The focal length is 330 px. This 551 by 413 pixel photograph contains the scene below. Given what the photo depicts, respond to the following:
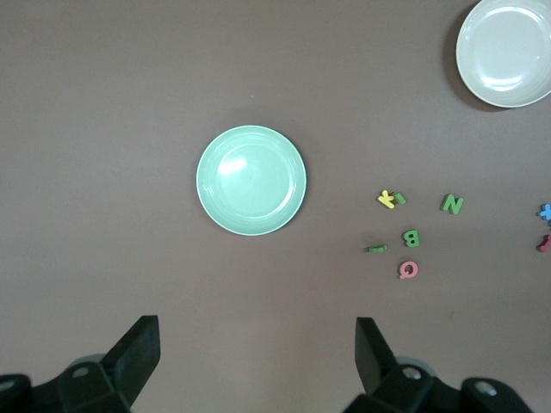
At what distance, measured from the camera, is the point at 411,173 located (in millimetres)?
623

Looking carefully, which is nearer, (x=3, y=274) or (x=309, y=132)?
(x=309, y=132)

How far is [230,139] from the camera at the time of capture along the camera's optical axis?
0.610 meters

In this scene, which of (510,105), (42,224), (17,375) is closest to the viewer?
(17,375)

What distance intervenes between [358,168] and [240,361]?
0.450 m

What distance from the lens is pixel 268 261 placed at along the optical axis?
0.649m

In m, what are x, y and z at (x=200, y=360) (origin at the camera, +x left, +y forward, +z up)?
(0.159, 0.675, -0.305)

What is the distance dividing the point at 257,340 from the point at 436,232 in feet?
1.336

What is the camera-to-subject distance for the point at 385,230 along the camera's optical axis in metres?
0.636

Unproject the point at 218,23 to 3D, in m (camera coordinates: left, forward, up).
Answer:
(0.109, 0.601, 0.339)

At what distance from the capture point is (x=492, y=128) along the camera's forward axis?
611 mm

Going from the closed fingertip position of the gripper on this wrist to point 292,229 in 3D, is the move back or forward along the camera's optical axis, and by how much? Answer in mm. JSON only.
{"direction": "forward", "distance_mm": 476}

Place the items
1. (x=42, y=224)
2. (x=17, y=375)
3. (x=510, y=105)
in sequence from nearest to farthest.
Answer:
(x=17, y=375)
(x=510, y=105)
(x=42, y=224)

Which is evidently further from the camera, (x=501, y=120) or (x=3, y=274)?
(x=3, y=274)

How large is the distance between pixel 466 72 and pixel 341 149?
252 millimetres

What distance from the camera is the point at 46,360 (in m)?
0.683

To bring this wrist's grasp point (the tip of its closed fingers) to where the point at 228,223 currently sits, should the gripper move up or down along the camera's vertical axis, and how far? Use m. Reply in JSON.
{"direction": "up", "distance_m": 0.038}

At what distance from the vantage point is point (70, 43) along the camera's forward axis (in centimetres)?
61.0

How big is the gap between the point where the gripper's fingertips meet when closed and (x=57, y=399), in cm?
8.6

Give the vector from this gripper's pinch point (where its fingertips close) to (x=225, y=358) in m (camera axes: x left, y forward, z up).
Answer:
(0.096, 0.509, -0.238)

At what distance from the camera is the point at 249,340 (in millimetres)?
668

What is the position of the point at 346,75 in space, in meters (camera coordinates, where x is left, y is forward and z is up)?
(-0.124, 0.606, 0.246)

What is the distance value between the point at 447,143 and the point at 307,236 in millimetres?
311

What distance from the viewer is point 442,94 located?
60.6 centimetres

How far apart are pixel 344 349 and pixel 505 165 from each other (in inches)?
18.44

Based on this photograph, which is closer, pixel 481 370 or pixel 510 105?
pixel 510 105

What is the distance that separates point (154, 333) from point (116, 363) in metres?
0.032
